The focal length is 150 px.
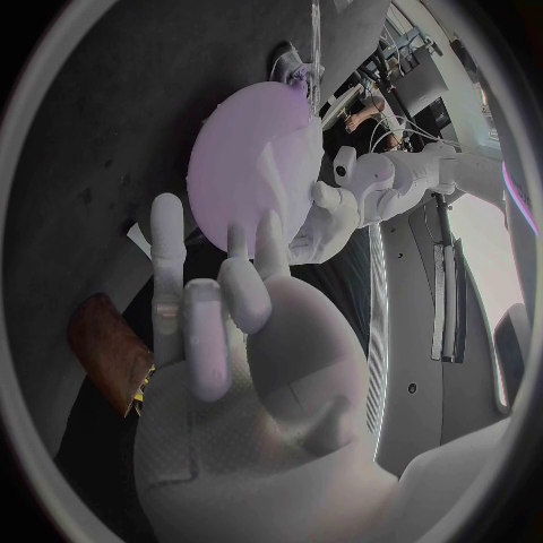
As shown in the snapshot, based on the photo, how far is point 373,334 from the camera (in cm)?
129.7

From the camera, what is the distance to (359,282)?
1.504 m

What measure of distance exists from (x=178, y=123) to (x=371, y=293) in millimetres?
2069

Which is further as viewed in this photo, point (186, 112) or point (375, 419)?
point (375, 419)

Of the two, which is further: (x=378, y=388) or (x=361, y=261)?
(x=361, y=261)

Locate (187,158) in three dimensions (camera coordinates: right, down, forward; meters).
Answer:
(-0.102, -0.115, 0.159)

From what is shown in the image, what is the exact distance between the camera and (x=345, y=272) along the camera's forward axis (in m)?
1.385

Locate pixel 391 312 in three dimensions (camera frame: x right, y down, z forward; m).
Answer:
(1.331, 0.360, 1.281)

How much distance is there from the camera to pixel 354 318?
1.261 metres

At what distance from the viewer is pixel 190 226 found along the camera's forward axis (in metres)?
0.307

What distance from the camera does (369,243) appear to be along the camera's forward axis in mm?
2133

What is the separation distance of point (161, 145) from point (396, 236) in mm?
2658

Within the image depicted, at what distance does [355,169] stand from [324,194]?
0.476 ft

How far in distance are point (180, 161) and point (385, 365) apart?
5.496ft

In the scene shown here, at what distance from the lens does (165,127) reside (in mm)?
98

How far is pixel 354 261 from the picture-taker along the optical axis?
62.20 inches

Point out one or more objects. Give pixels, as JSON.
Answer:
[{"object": "balloon", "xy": [252, 169]}]

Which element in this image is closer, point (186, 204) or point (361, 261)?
point (186, 204)
